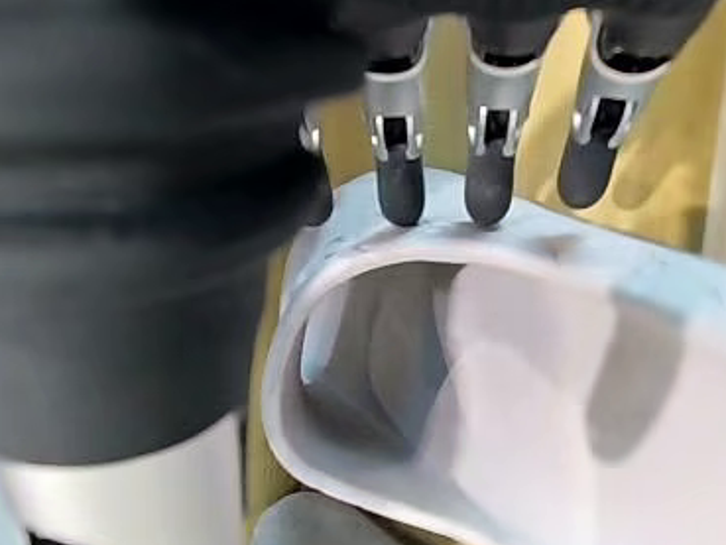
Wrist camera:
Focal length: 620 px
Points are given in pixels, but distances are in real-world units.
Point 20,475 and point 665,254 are 14 cm apart.
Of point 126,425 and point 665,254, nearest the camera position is point 126,425.
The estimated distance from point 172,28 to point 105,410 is 4 cm.
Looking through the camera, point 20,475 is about 6 cm away.
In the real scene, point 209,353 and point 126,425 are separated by 1 cm, point to point.
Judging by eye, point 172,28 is 5 cm from the camera.
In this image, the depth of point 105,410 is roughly 6 cm.
